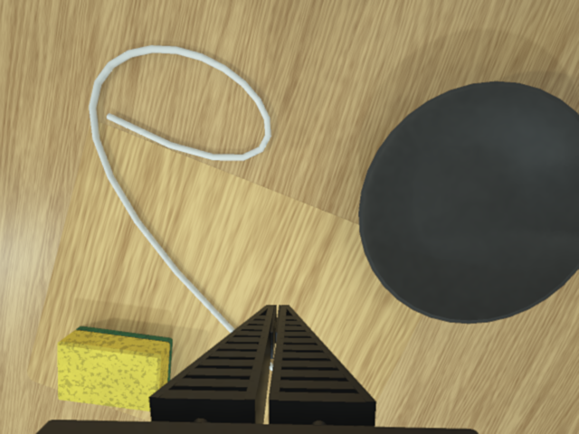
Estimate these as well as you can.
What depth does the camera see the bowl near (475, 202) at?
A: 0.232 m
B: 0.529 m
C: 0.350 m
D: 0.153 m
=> A
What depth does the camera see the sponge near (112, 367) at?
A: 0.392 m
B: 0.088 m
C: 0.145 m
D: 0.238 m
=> D
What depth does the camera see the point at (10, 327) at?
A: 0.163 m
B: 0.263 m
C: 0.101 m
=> B
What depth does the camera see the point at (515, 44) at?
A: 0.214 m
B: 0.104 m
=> A
